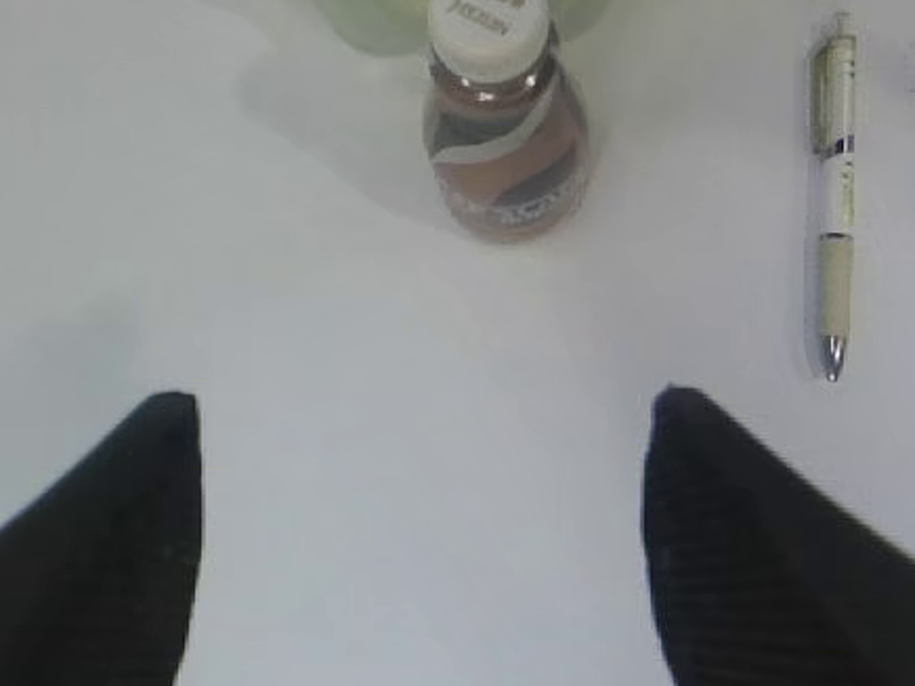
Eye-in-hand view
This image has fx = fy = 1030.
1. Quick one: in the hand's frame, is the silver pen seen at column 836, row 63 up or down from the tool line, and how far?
down: 1.1in
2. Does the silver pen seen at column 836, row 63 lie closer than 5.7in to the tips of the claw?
no
